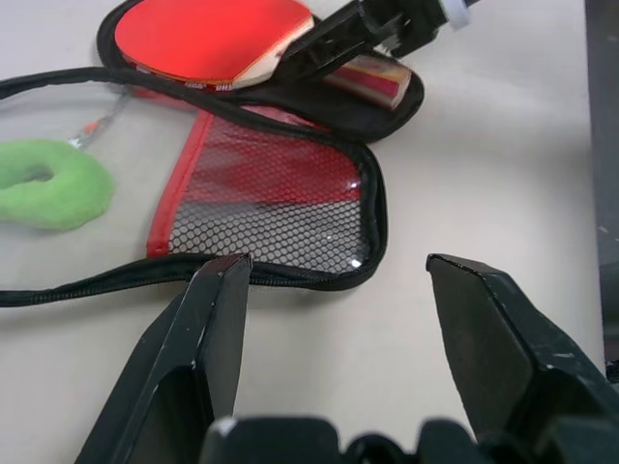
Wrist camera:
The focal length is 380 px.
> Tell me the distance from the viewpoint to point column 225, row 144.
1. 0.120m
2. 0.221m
2
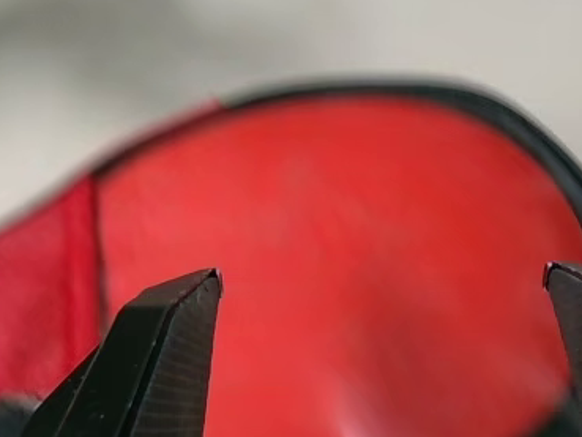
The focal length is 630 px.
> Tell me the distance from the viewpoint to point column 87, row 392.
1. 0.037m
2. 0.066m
2
